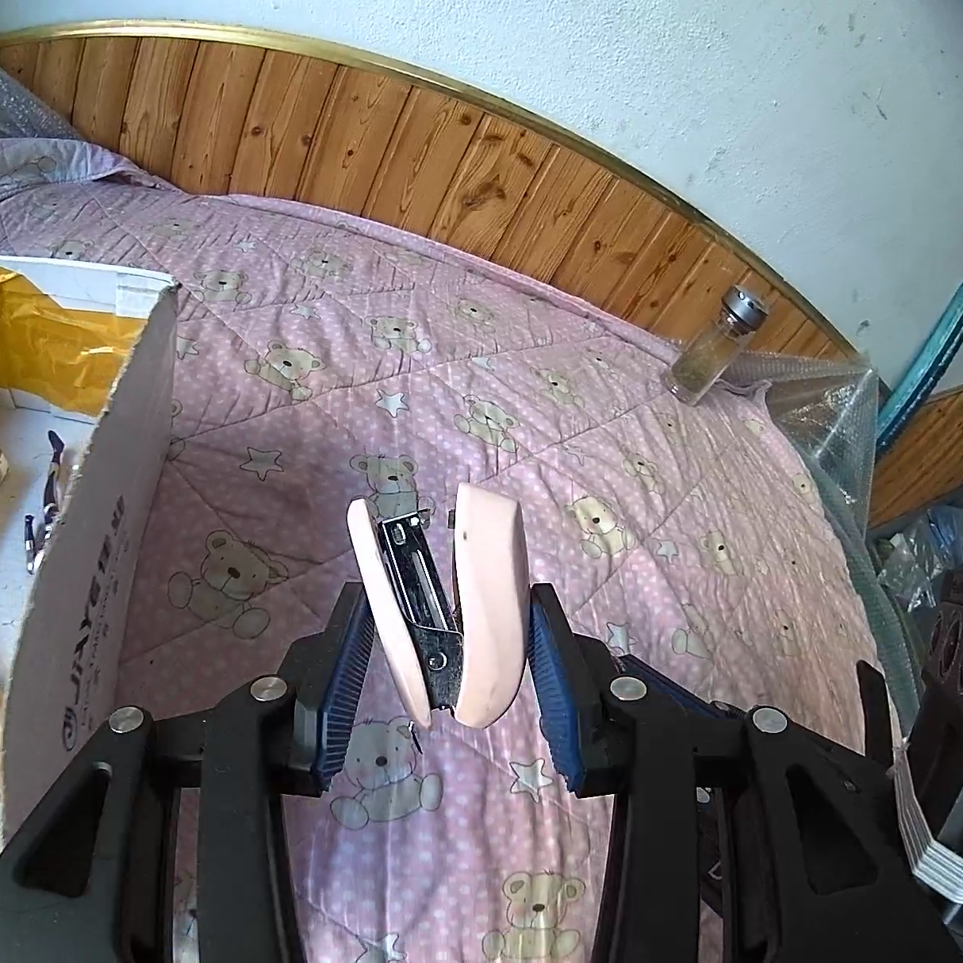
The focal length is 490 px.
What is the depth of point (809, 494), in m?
0.652
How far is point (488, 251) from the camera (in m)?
0.604
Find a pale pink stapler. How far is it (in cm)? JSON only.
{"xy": [462, 660], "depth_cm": 10.4}
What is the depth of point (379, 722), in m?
0.226
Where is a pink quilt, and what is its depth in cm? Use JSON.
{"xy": [352, 355], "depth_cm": 40.0}
